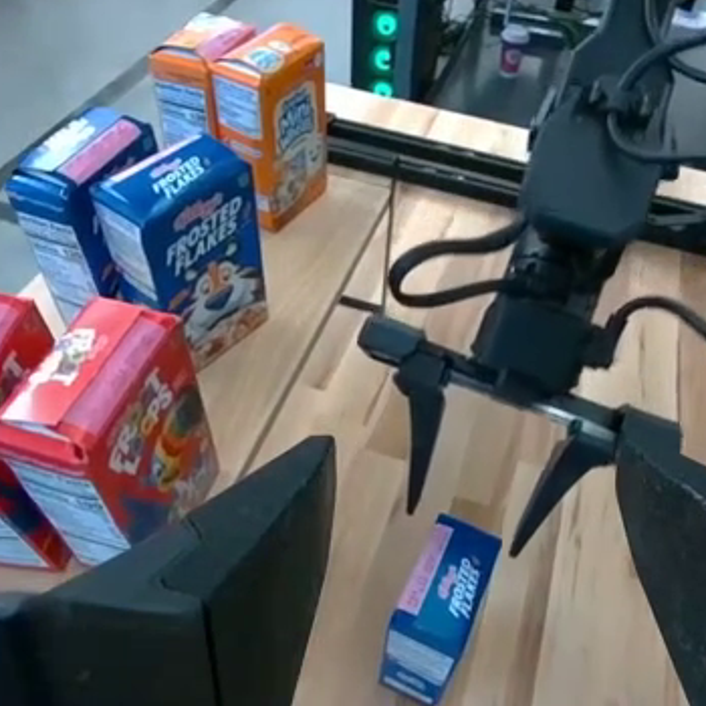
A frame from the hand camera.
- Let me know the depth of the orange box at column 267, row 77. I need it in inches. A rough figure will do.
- ~16 in
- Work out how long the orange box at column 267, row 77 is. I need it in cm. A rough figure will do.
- ~13 cm
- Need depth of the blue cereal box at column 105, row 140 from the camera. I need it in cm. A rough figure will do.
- ~34 cm
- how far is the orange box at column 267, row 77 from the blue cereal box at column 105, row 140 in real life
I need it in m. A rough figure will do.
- ~0.12 m
